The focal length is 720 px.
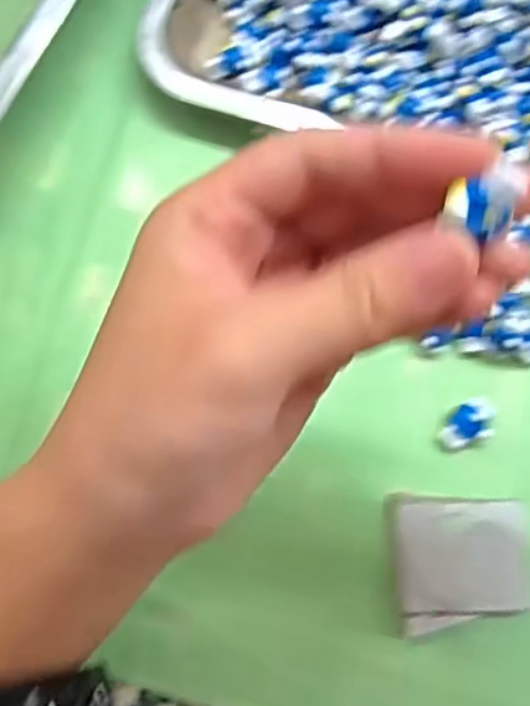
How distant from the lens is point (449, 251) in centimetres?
15.4

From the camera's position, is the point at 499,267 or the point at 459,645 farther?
the point at 459,645

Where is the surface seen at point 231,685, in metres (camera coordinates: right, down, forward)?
(-0.013, 0.127, 0.293)

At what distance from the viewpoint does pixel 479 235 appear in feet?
0.510

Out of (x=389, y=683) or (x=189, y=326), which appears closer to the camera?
(x=189, y=326)

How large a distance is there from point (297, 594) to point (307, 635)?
15mm

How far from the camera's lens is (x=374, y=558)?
0.295 m

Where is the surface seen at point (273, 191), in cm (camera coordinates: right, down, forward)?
(0.2, -3.9, 17.2)

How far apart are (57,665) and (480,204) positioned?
16.9 cm

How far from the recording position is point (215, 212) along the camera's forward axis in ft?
0.566

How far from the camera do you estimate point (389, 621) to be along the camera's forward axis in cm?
29.1

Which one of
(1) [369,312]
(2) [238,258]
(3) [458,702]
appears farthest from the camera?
(3) [458,702]

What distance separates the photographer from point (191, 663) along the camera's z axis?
293 millimetres

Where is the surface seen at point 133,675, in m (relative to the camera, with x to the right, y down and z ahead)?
(-0.050, 0.121, 0.287)

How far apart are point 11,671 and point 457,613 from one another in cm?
16.0

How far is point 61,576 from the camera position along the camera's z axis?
183mm

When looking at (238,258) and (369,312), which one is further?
(238,258)

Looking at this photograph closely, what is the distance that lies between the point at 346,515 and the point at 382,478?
0.021m

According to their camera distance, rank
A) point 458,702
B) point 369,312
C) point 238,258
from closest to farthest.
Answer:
point 369,312
point 238,258
point 458,702

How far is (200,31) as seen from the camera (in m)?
0.326

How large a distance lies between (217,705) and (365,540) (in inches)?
3.30

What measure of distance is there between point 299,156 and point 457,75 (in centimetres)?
17.8

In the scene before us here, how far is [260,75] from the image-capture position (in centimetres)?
30.7
